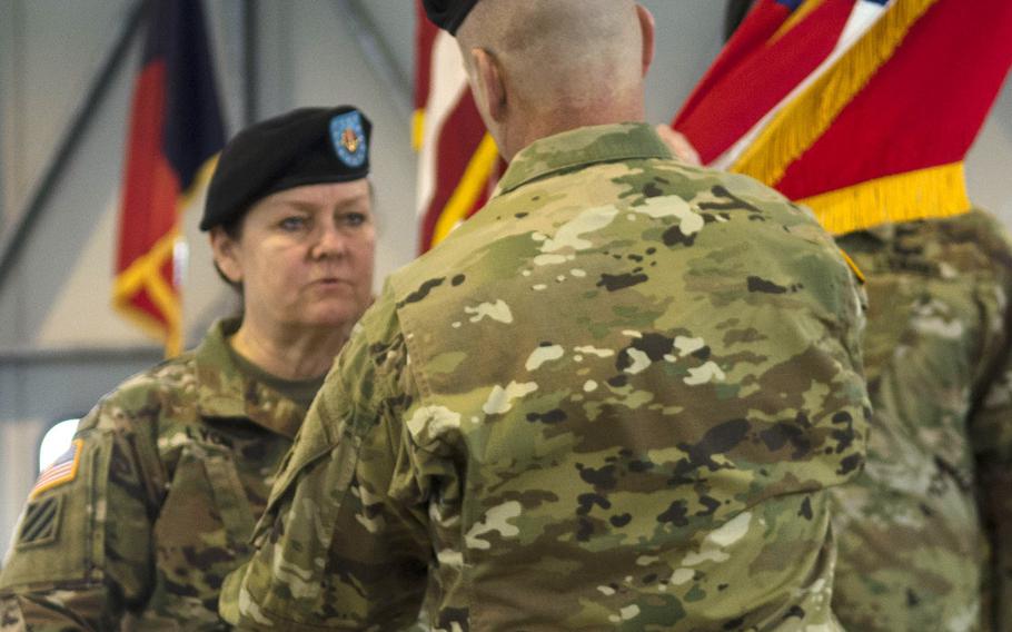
Operator: I want to know how far the point at (966, 402) is from the camera. Round it.
Robot: 2.6 meters
Operator: Who's closer to the camera, the black beret at (287, 159) or the uniform collar at (582, 151)?
Robot: the uniform collar
Operator: So how far away from us is the gold fringe on flag at (894, 200) in this picture? Round it.
Robot: 2.7 meters
Operator: Determine the distance from the black beret at (287, 159) to the uniform collar at (582, 151). Round it.
Robot: 0.8 meters
Operator: Say the depth of the point at (420, 395). Round it.
Robot: 2.1 meters
Operator: Is the point at (452, 124) nearer to the camera than the point at (621, 157), or the other way round?
Robot: the point at (621, 157)
Operator: What distance is there between the gold fringe on flag at (894, 200) and the point at (966, 402)? Round it.
Robot: 0.3 meters
